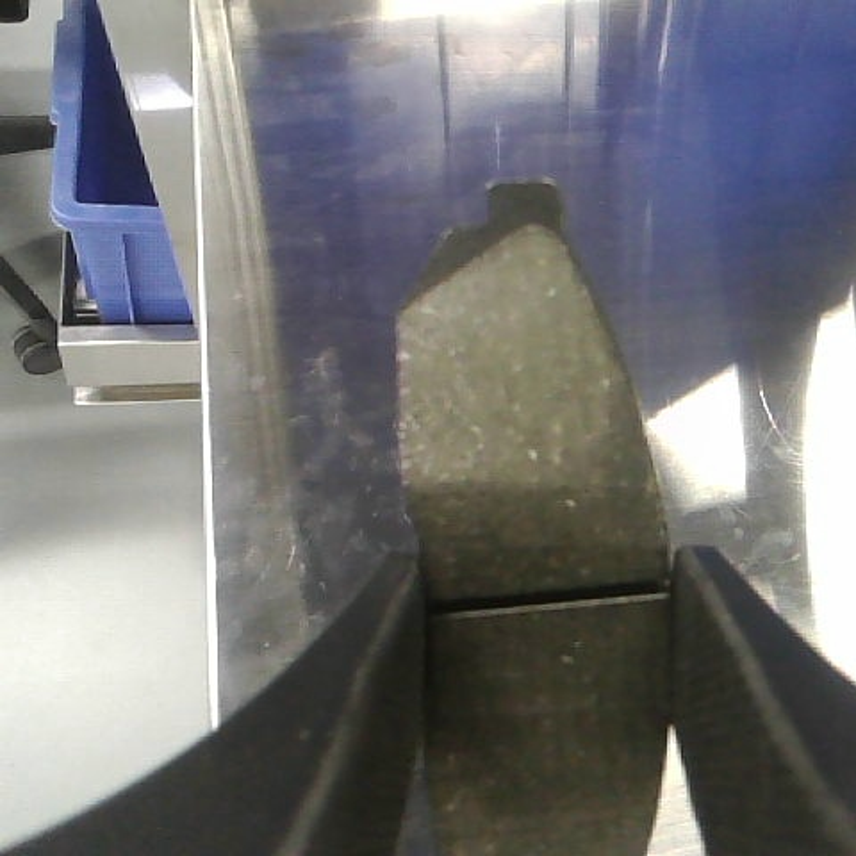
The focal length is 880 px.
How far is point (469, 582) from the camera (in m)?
0.110
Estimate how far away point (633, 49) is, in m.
0.465
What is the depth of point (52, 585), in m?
1.013
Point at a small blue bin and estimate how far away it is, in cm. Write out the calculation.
Position in the image: (104, 204)
Edges: (55, 47), (141, 323)
Size in pixels = √((141 - 55)² + (323 - 47)²) = 289 px
Physical size ≈ 24.5 cm
Depth = focal length × physical size / size in pixels = 880 × 24.5 / 289 = 74.6 cm
